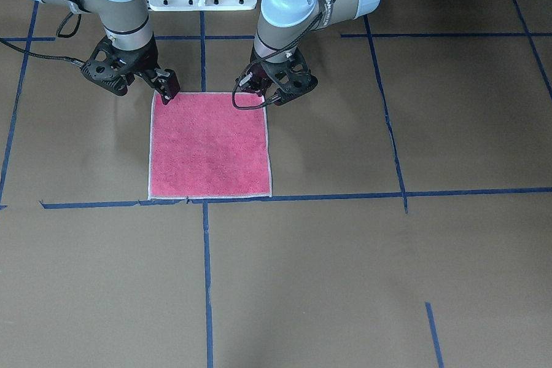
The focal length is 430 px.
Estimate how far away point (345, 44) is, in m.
1.007
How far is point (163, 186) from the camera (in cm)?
83.6
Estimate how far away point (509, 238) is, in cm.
83.1
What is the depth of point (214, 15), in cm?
102.1
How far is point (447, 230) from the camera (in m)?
0.831
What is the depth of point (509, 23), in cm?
105.8
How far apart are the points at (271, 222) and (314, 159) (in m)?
0.162
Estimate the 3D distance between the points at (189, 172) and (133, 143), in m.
0.135
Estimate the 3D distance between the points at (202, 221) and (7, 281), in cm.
36.2
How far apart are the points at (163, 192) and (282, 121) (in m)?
0.293
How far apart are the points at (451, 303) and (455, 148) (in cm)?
31.9
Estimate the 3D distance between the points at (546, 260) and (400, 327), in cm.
32.8
